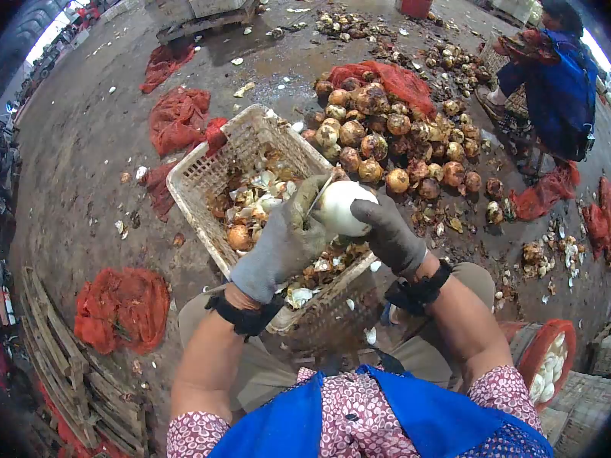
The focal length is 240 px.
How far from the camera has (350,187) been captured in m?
0.279

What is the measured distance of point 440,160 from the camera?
29.72 inches

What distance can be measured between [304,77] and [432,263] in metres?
1.013

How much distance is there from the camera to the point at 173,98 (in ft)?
3.161

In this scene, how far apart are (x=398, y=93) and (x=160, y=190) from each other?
3.334 feet

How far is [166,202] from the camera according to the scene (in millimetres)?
831

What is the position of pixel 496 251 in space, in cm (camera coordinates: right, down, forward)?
(75.9, 8.9, 69.9)

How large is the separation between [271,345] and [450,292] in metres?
0.628

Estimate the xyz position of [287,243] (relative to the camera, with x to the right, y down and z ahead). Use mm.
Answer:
(-19, 15, 252)

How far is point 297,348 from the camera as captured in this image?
2.291ft

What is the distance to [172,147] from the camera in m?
0.863

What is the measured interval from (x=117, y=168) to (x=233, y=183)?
0.783 m

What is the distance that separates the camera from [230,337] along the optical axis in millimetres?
252

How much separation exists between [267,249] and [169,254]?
2.363ft

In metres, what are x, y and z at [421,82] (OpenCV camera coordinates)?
(0.517, -0.656, 0.800)

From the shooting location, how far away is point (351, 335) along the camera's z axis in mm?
697

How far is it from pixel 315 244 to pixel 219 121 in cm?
55.5

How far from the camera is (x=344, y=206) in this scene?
0.273 meters
